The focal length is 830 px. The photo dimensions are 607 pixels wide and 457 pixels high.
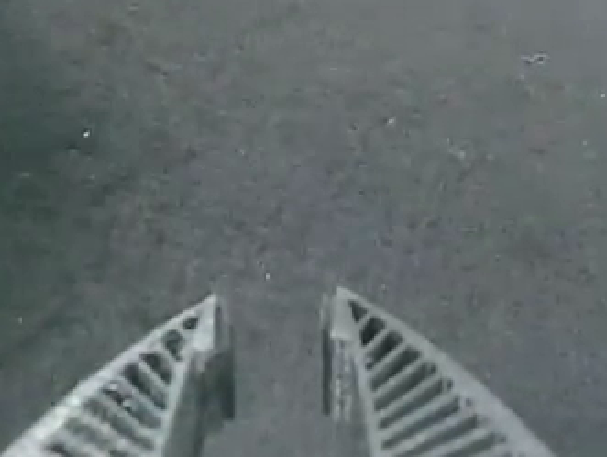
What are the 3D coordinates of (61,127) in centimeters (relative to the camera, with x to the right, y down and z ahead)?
(-7.8, -3.2, 26.7)

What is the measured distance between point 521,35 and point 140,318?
0.170m

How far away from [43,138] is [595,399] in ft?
0.597

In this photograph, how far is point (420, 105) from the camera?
28.0 cm

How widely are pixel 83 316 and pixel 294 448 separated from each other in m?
0.069

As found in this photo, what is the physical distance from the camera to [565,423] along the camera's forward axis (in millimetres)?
221

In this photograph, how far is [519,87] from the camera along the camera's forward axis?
286 millimetres

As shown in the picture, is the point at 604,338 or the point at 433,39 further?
the point at 433,39

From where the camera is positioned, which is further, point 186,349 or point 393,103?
point 393,103

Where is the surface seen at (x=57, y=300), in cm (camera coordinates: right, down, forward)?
(-6.9, 2.0, 23.4)

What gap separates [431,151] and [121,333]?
113mm

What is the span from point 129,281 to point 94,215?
2.6 centimetres

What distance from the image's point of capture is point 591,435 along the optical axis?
21.9cm

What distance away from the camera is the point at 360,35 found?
0.296 metres

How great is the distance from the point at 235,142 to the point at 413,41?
0.257 ft

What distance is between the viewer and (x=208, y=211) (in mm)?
252

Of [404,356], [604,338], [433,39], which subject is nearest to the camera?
[404,356]

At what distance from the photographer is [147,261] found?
242 millimetres

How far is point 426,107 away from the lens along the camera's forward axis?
27.9cm

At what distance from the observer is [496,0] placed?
0.310 metres

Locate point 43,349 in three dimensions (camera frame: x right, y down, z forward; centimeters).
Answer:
(-7.0, 3.3, 22.5)

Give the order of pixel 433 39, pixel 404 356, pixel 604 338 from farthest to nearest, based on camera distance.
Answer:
pixel 433 39
pixel 604 338
pixel 404 356
